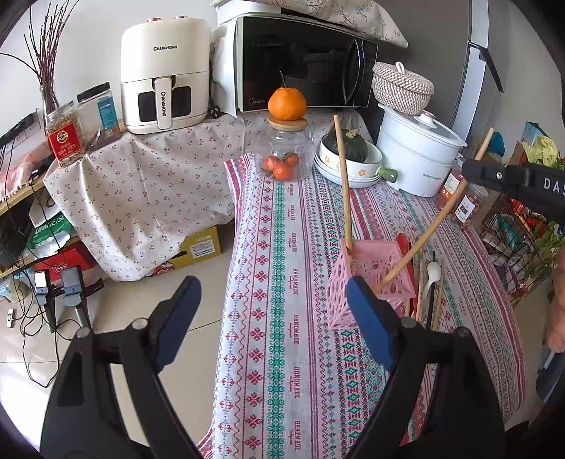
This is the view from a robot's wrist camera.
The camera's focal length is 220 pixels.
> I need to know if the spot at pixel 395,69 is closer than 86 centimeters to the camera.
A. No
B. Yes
B. Yes
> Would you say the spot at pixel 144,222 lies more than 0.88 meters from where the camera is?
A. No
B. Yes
A. No
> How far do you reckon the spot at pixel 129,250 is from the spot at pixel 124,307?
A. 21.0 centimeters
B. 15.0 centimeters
A. 21.0 centimeters
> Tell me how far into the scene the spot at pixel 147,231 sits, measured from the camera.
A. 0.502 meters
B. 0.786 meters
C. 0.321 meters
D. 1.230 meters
A. 0.502 meters
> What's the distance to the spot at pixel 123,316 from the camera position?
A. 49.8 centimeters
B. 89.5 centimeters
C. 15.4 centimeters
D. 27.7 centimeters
A. 49.8 centimeters
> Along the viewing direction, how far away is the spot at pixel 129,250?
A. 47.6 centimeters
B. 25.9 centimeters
A. 47.6 centimeters
